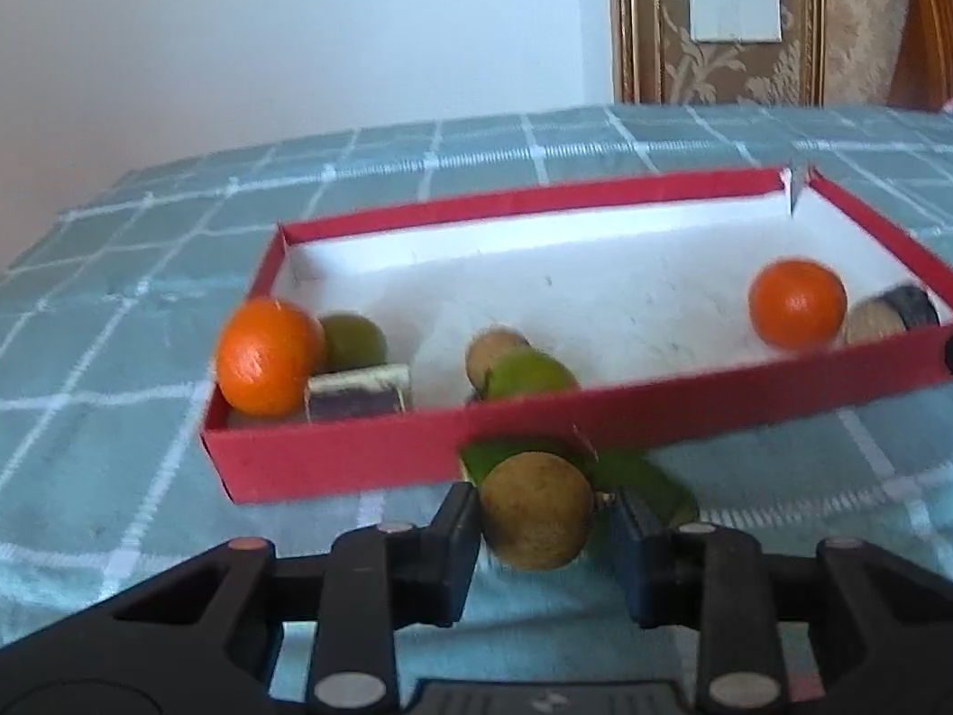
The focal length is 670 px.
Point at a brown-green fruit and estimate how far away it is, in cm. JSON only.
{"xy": [538, 506], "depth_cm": 14.1}
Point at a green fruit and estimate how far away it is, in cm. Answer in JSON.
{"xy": [523, 371], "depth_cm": 22.5}
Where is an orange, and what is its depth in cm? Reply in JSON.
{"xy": [273, 343], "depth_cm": 21.0}
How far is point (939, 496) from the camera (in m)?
0.199
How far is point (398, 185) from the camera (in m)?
0.513
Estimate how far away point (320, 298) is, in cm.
33.9
